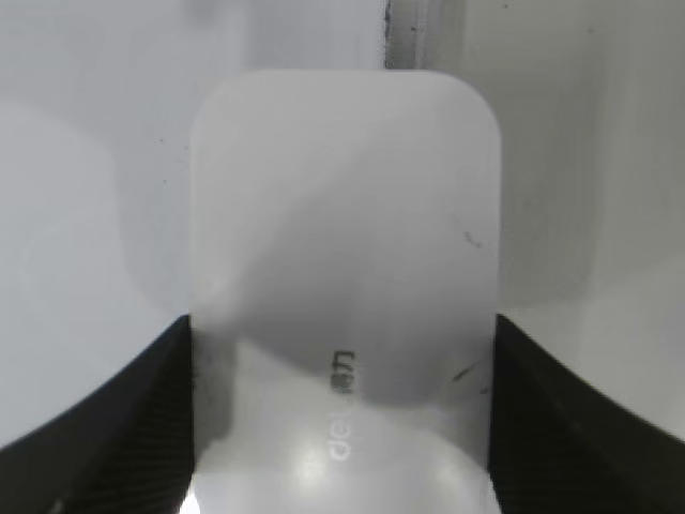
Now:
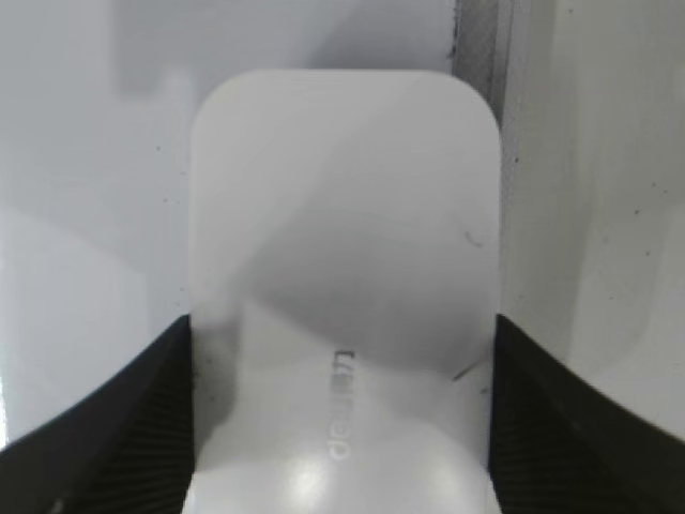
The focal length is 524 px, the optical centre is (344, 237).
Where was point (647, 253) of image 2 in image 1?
[533, 236]
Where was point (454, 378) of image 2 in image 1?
moved
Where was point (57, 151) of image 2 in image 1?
[80, 139]
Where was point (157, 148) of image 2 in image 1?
[159, 140]
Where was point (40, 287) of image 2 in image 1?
[57, 247]
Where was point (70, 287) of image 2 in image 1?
[81, 248]
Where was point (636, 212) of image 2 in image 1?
[524, 204]
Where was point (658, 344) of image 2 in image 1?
[544, 308]
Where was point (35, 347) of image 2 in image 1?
[49, 297]
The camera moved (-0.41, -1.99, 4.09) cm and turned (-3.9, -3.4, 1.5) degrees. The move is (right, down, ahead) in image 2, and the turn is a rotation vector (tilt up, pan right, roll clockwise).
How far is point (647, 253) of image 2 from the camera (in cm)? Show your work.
Match in image 1: (533, 236)
Lens distortion: small
Without the rotation = (533, 236) rotated by (3.9, 3.4, -1.5) degrees = (569, 194)
Parallax in x = 569 - 647 = -78 px
Pixels from centre = 569 - 344 = 225 px
Depth = (focal length · move right - pixels from centre · move ahead) / parallax = (524 · (-0.41) - 225 · 4.09) / (-78) = (-214.84 - 920.25) / (-78) = -1135.09 / (-78) = 14.6 cm
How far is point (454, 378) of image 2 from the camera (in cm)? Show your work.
Match in image 1: it moved, so can't triangulate
Depth by eye ≈ 10.4 cm
